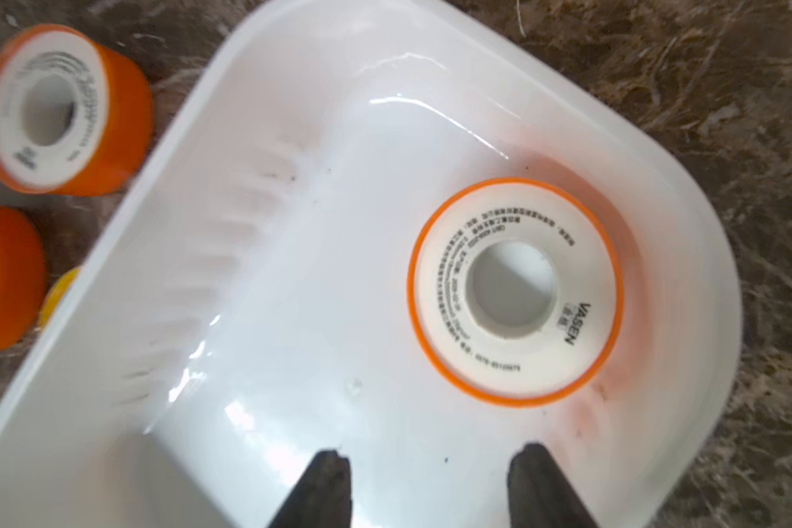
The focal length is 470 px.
<question>which way does the storage box @ (703,254) need to move to get to the boxed spool @ (516,295)? left or right?
(A) left (B) right</question>
<answer>A</answer>
<question>Look at the boxed spool @ (516,295). Is the storage box @ (703,254) closer to the camera than that, or farther?
(A) farther (B) closer</question>
<answer>B</answer>
